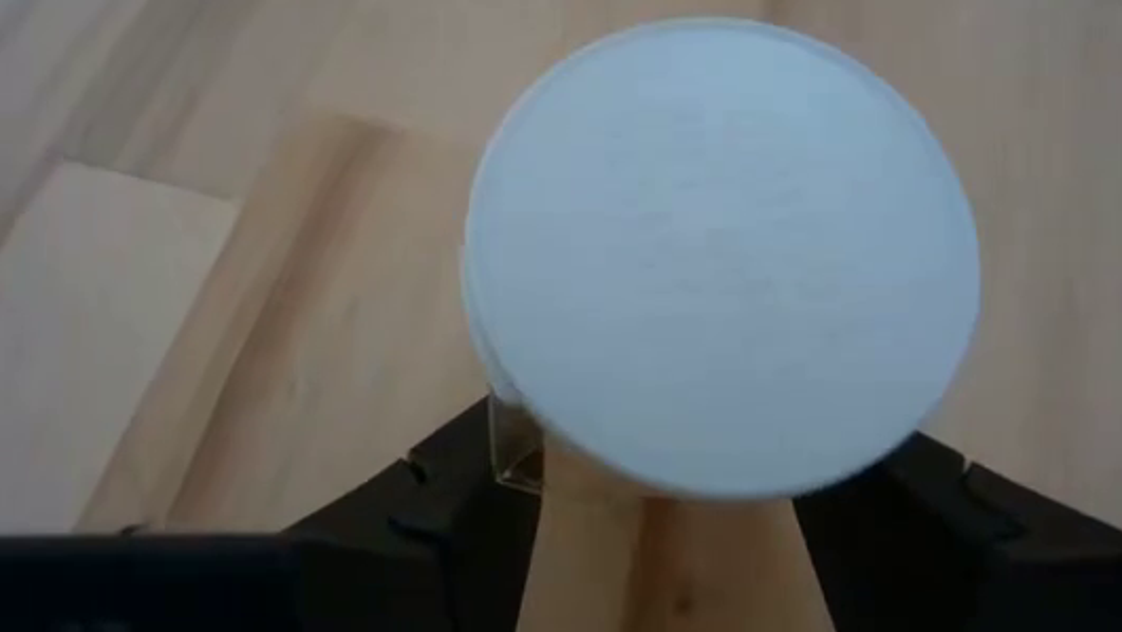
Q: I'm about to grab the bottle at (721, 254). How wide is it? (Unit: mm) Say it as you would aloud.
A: Forty-seven millimetres.
